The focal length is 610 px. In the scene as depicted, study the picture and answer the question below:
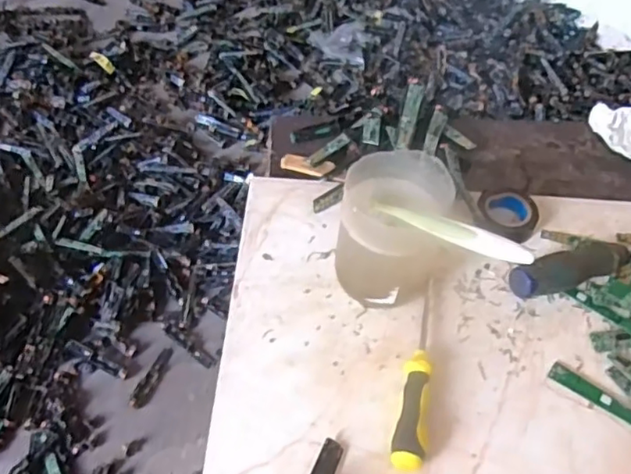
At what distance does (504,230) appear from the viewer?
515mm

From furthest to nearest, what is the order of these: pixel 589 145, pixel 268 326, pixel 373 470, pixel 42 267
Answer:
pixel 42 267 → pixel 589 145 → pixel 268 326 → pixel 373 470

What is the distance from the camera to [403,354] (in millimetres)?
453

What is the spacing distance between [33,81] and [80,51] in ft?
0.41

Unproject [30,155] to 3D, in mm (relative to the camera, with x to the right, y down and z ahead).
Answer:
(-528, -151, 1105)

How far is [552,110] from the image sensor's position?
1260mm

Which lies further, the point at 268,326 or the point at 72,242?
the point at 72,242

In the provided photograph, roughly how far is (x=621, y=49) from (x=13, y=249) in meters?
1.25

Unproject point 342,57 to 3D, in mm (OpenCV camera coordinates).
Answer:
(61, -411, 1383)

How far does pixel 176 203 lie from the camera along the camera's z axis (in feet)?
3.50

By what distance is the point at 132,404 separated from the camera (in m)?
0.86

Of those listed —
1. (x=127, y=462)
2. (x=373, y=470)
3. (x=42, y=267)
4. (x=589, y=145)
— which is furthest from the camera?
(x=42, y=267)

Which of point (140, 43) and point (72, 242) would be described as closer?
point (72, 242)

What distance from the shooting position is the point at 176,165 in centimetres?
112.2

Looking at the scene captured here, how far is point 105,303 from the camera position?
3.039 ft

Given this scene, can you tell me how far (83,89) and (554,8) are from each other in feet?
3.45

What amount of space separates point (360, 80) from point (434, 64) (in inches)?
6.52

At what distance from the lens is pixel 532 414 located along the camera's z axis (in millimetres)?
428

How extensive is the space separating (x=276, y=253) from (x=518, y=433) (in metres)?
0.22

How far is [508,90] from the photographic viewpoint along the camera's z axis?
1236 millimetres

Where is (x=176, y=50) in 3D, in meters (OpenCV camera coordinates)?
(-0.315, -0.422, 1.354)

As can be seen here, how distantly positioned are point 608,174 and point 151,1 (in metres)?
1.23

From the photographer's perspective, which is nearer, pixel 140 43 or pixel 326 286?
pixel 326 286
